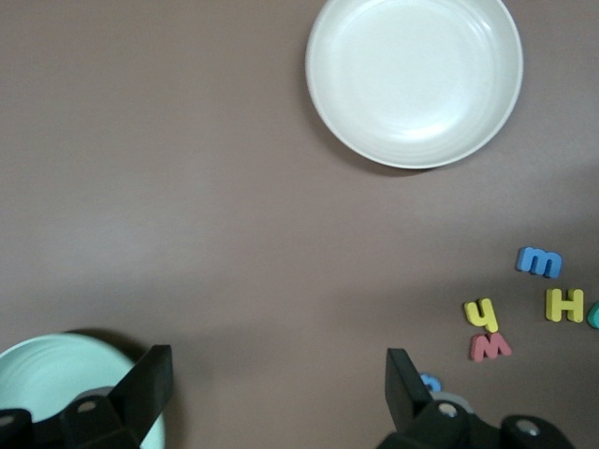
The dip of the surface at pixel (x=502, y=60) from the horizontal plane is 54 degrees.
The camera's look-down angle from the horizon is 87 degrees.
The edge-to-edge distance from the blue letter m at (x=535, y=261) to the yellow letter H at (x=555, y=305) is 11 mm.
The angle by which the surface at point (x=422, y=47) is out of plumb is 89 degrees.
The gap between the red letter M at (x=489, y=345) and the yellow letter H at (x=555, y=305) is 46 mm.
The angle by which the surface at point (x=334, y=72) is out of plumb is 67 degrees.
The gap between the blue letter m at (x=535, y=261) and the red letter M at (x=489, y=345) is 64 mm.
